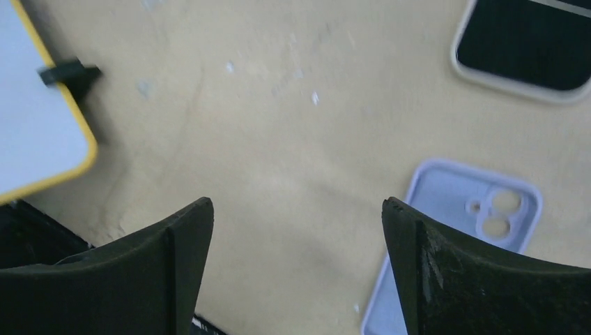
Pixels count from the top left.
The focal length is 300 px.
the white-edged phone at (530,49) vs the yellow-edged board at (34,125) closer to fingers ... the white-edged phone
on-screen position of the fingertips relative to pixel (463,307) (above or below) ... above
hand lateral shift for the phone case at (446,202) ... right 0.100 m
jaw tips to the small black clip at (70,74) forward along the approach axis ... 0.132 m
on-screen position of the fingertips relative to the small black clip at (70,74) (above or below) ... below
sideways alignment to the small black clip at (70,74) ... left 0.186 m
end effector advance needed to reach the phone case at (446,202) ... 0.030 m
